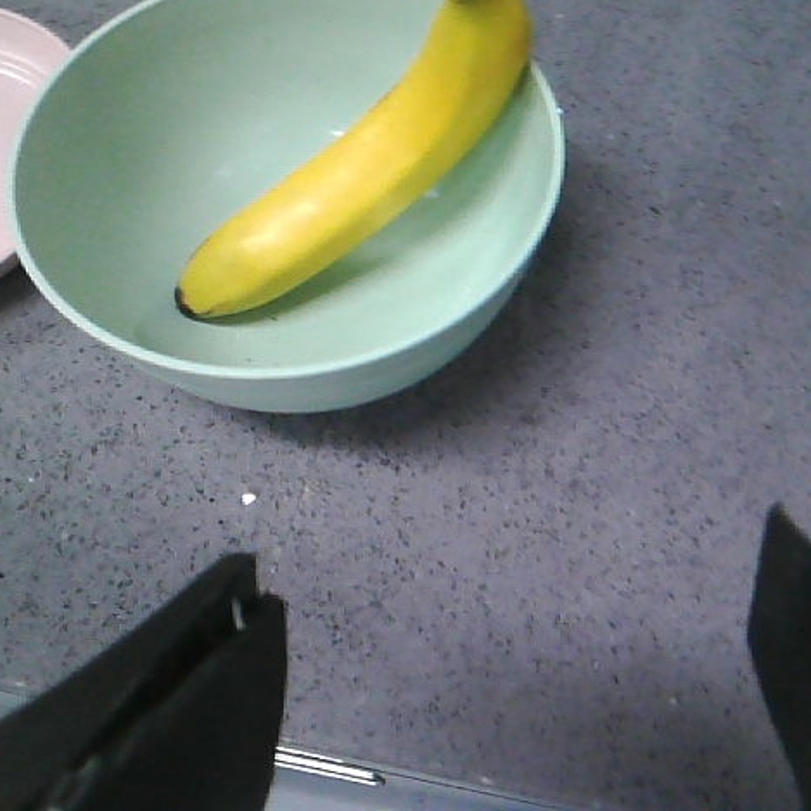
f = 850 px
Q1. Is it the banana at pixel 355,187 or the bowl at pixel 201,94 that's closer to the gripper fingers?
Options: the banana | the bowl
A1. the banana

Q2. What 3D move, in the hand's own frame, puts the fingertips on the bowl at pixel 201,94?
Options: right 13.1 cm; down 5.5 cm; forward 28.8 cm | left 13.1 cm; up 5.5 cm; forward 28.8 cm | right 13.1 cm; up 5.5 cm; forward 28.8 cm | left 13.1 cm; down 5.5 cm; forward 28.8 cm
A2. left 13.1 cm; up 5.5 cm; forward 28.8 cm

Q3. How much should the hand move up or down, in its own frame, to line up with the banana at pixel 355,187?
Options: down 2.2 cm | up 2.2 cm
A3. up 2.2 cm

